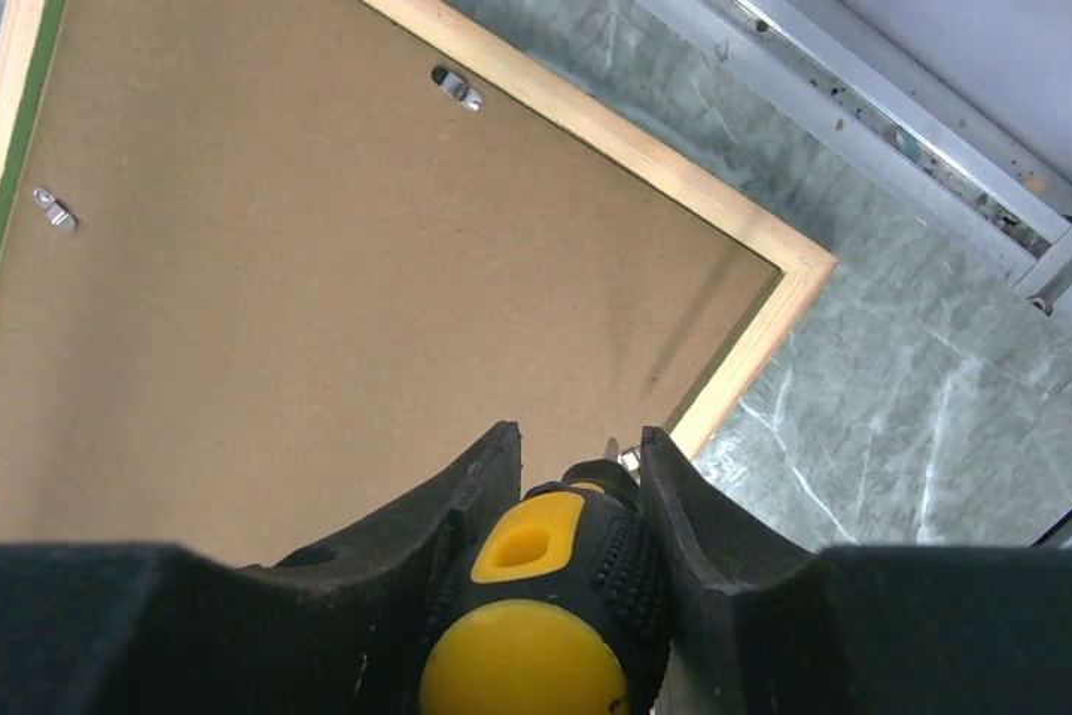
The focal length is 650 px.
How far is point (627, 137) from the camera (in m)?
0.245
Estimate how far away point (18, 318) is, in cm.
32.0
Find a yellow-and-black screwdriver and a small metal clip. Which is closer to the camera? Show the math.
Yellow-and-black screwdriver: pixel (547, 639), depth ≈ 7.7 cm
Small metal clip: pixel (60, 216), depth ≈ 29.9 cm
Compare the depths: 7.7 < 29.9
Closer to the camera: yellow-and-black screwdriver
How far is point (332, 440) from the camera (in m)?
0.314
